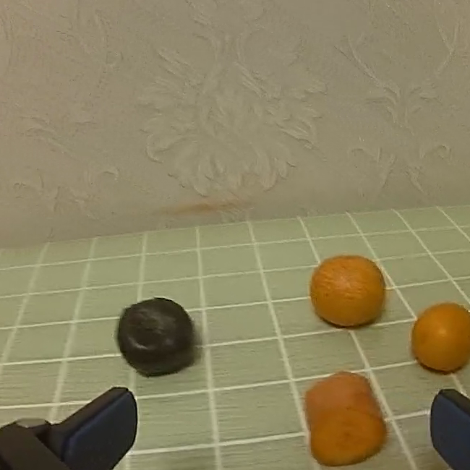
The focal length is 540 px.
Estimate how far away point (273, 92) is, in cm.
39.1
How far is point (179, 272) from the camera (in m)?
0.341
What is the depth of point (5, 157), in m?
0.371
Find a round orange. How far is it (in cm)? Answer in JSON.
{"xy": [345, 284], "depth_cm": 27.6}
